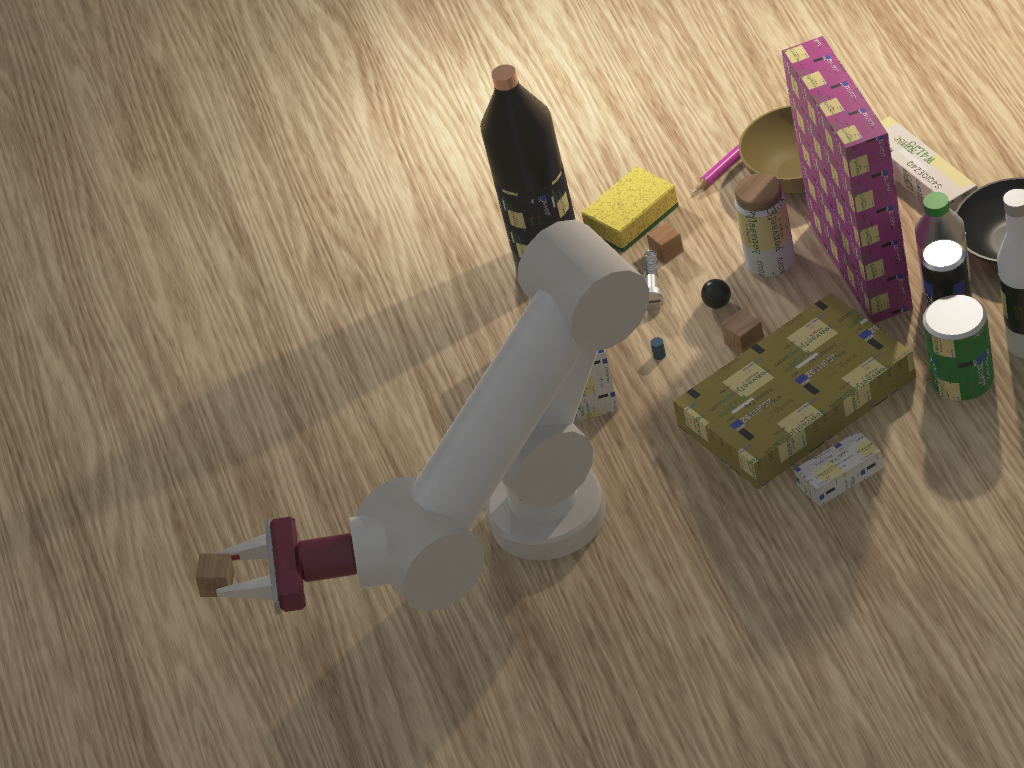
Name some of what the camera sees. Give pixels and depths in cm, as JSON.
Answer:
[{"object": "ball", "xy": [715, 293], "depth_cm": 403.1}, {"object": "box", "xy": [794, 390], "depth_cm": 387.0}]

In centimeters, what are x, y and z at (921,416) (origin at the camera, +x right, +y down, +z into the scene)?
(48.0, 3.8, 386.4)

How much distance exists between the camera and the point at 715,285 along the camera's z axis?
13.233 feet

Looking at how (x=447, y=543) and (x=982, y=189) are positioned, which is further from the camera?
(x=982, y=189)

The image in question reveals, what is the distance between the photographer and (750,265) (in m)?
4.074

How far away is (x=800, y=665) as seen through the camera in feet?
11.918

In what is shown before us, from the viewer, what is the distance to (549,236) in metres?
3.668

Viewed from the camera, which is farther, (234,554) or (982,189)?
(982,189)

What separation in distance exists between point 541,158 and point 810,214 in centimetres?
35.7

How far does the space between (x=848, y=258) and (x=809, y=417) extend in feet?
0.822

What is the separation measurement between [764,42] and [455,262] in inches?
21.40

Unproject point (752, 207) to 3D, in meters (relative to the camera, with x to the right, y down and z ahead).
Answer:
(0.291, -0.214, 3.996)

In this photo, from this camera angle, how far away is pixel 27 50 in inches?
184.92

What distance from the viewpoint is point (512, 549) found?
3.817 meters

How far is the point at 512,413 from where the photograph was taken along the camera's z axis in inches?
142.27

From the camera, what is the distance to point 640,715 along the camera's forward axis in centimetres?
362.5

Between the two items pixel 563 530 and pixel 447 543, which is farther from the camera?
pixel 563 530

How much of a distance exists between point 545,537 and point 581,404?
221mm
